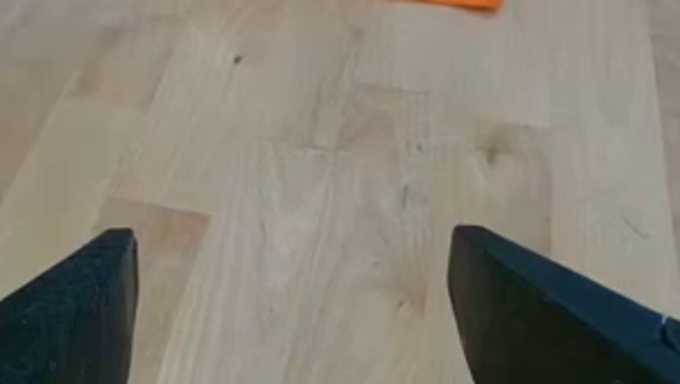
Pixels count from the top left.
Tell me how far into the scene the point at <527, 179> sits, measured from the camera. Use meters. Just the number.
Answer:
0.330
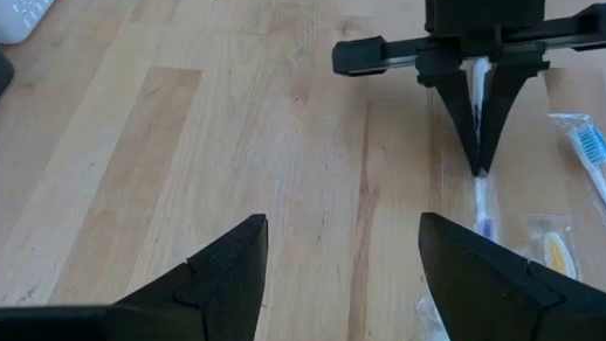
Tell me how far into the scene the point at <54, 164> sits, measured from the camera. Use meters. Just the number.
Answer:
0.284
